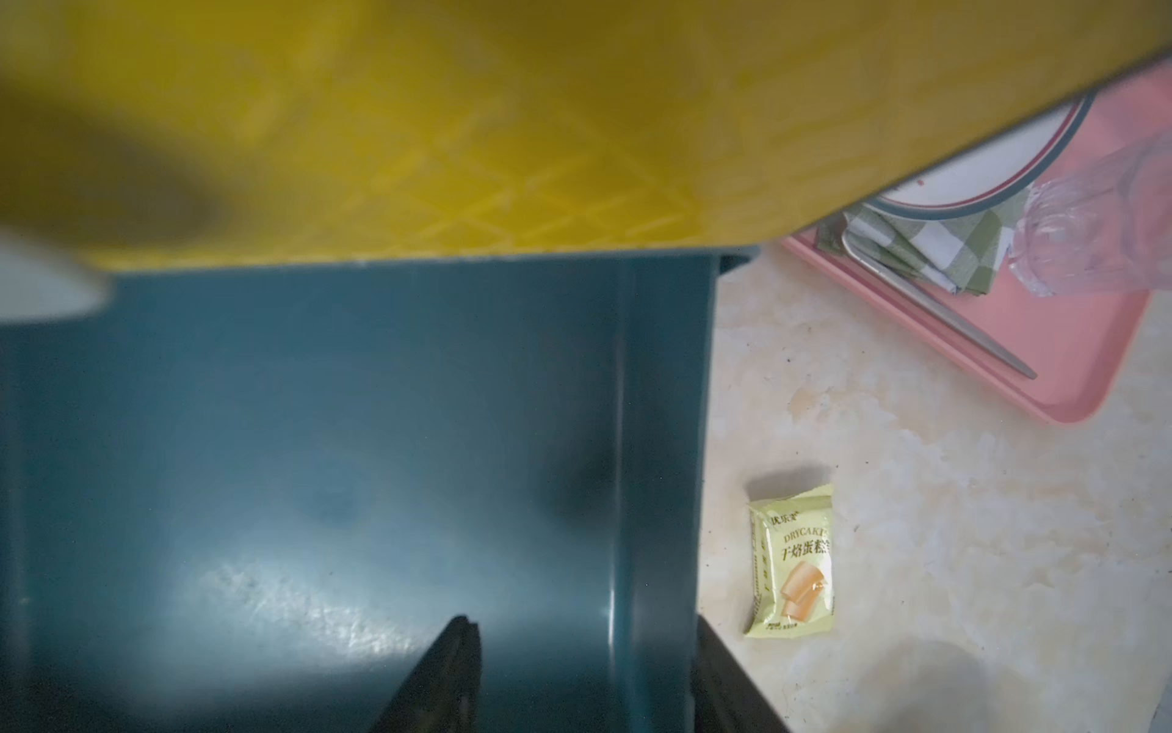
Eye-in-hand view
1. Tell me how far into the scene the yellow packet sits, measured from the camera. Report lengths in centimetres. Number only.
22.7
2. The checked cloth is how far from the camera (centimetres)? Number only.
21.9
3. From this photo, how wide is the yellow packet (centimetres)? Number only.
4.3
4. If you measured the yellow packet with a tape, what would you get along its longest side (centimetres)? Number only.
7.7
